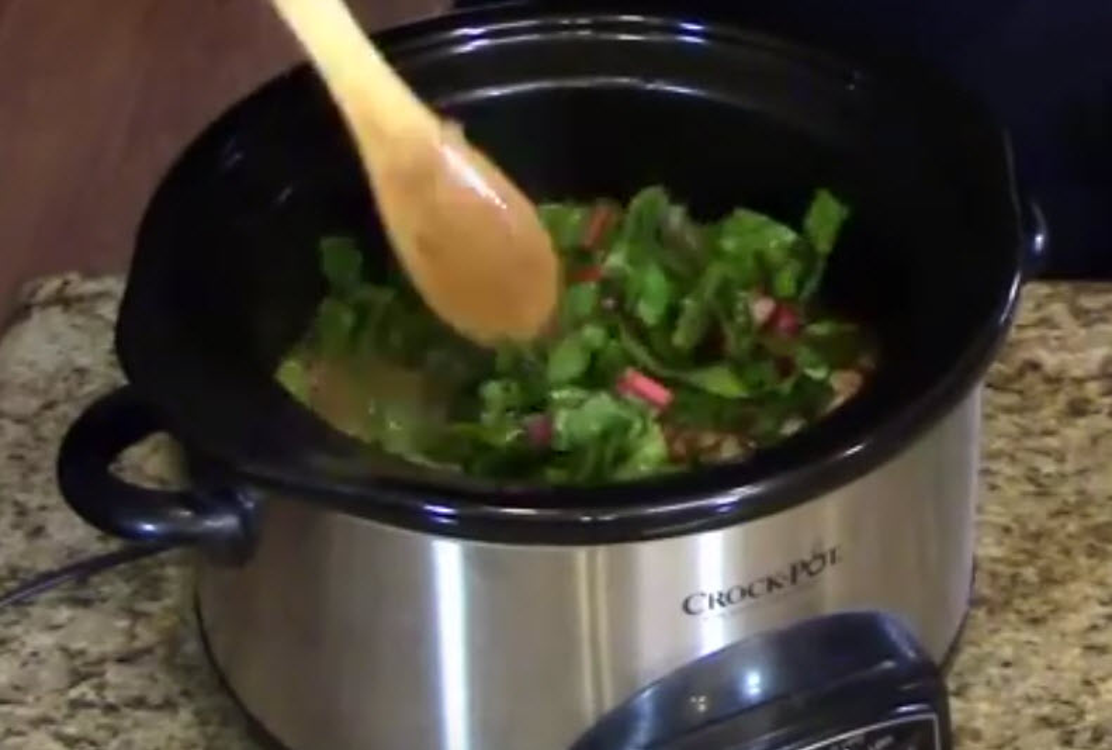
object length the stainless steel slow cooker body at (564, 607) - 26.9 centimetres
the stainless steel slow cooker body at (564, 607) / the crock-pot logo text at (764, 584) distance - 7.0 centimetres
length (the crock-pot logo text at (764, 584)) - 5.8 centimetres
